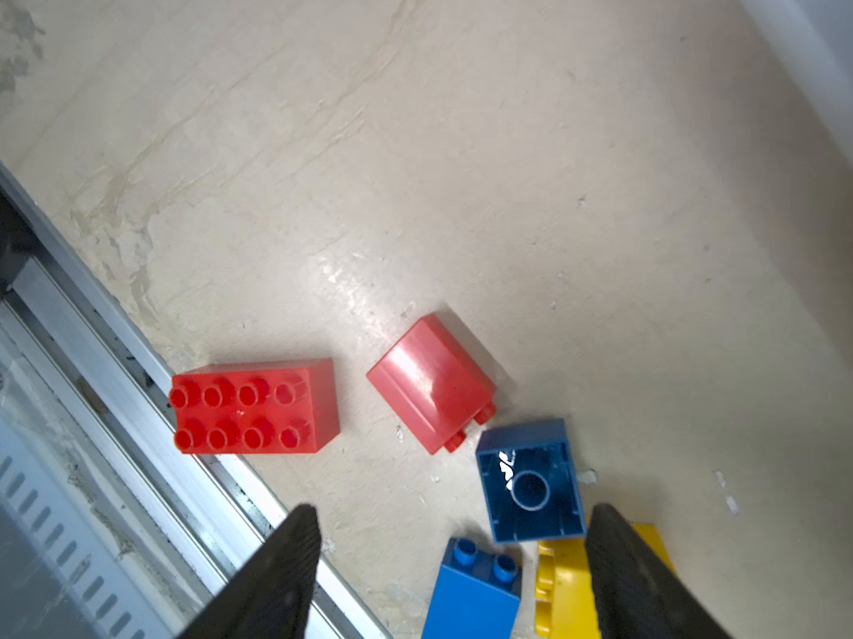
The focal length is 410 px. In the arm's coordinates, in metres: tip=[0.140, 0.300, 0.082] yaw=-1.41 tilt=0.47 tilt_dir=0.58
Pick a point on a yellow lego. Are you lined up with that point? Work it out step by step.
Yellow lego: at (566, 612)
Where the gripper would land: (478, 450)
Offset right in the picture ≈ 0.030 m
Offset up in the picture ≈ -0.042 m
Picture right, in the arm's axes = (cos(yaw), sin(yaw)) = (cos(-1.41), sin(-1.41)) = (0.160, -0.987)
Picture up, in the arm's axes = (-sin(yaw), cos(yaw)) = (0.987, 0.160)
Move = offset right · picture right + offset up · picture up = 0.030 · (0.160, -0.987) + (-0.042) · (0.987, 0.160) = (-0.037, -0.036) m
New position = tip + move = (0.140, 0.300) + (-0.037, -0.036) = (0.103, 0.264) m
Distance to move = √((-0.037)² + (-0.036)²) = 0.052 m
Lined up (within 0.02 m)? 0.052 ≥ 0.02, so no
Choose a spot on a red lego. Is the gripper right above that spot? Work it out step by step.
Red lego: at (245, 408)
Where the gripper would land: (478, 450)
Offset right in the picture ≈ -0.094 m
Offset up in the picture ≈ 0.008 m
Picture right, in the arm's axes = (cos(yaw), sin(yaw)) = (cos(-1.41), sin(-1.41)) = (0.160, -0.987)
Picture up, in the arm's axes = (-sin(yaw), cos(yaw)) = (0.987, 0.160)
Move = offset right · picture right + offset up · picture up = -0.094 · (0.160, -0.987) + 0.008 · (0.987, 0.160) = (-0.007, 0.094) m
New position = tip + move = (0.140, 0.300) + (-0.007, 0.094) = (0.133, 0.394) m
Distance to move = √((-0.007)² + 0.094²) = 0.094 m
Lined up (within 0.02 m)? 0.094 ≥ 0.02, so no
